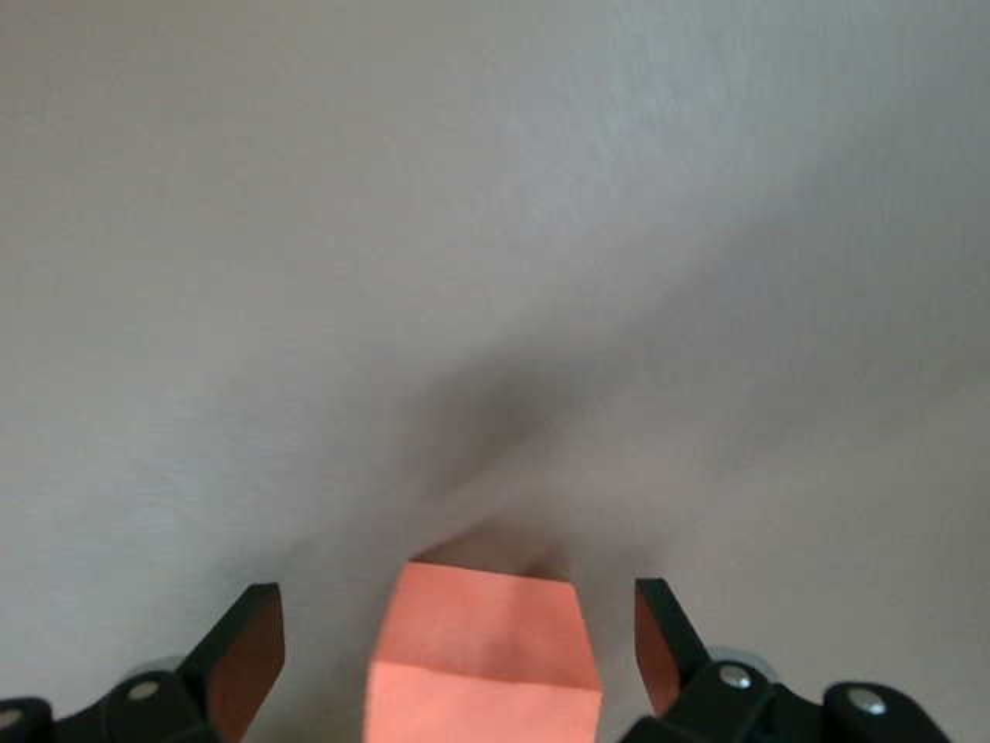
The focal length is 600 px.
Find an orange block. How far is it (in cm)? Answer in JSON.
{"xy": [483, 658], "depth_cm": 16.9}
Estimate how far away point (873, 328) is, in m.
0.203
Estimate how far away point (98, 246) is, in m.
0.199
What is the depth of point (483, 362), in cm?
20.4
